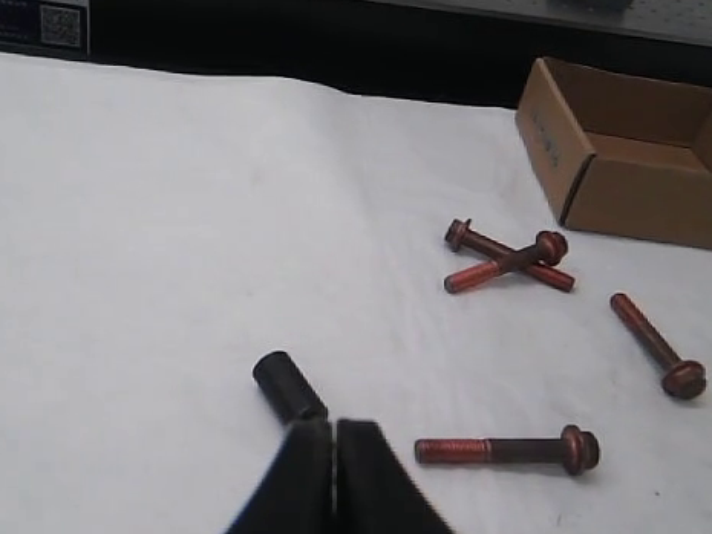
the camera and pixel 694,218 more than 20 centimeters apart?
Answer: yes
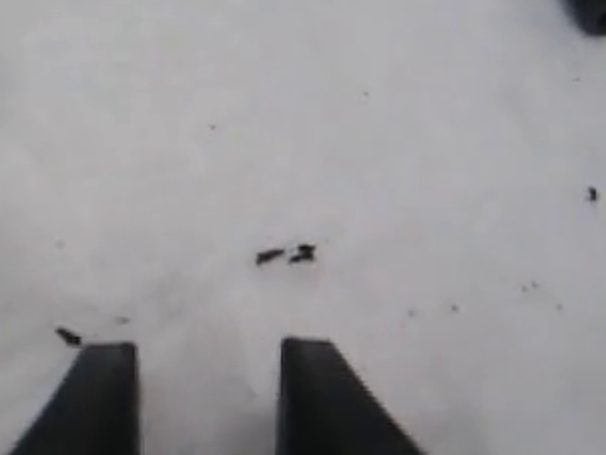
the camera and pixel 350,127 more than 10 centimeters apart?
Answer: yes
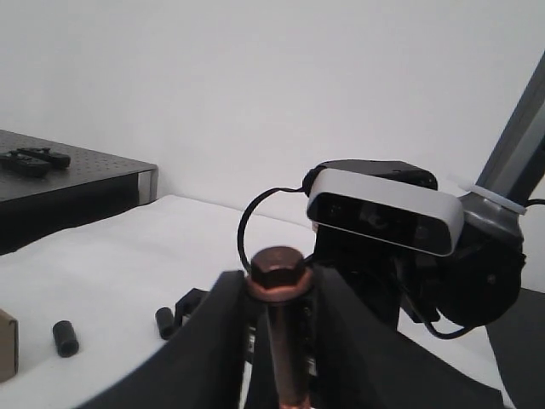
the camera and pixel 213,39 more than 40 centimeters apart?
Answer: yes
